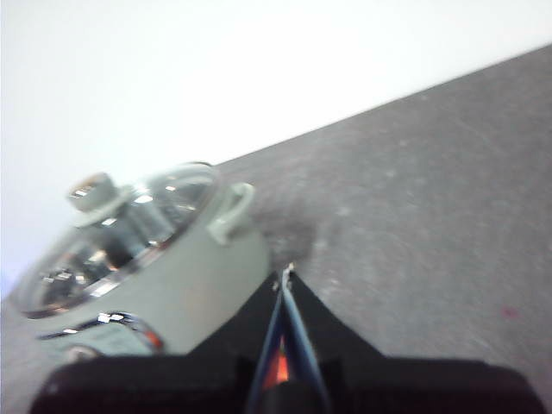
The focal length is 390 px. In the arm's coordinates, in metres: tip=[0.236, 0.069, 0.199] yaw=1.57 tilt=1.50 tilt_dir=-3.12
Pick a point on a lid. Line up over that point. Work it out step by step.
Lid: pixel (121, 228)
Going straight down, the gripper lands: below the picture
Error right in the picture ≈ -0.210 m
Error up in the picture ≈ 0.266 m
Picture right, in the arm's axes = (cos(yaw), sin(yaw)) = (cos(1.57), sin(1.57)) = (0.001, 1.000)
Picture up, in the arm's axes = (-sin(yaw), cos(yaw)) = (-1.000, 0.001)
Move = error right × picture right + error up × picture up = -0.210 × (0.001, 1.000) + 0.266 × (-1.000, 0.001) = (-0.266, -0.210) m
New position = tip + move = (0.236, 0.069) + (-0.266, -0.210) = (-0.030, -0.141) m
Length of the move = √((-0.266)² + (-0.210)²) = 0.339 m
Lined up before the move (within 0.02 m)? 0.339 ≥ 0.02, so no
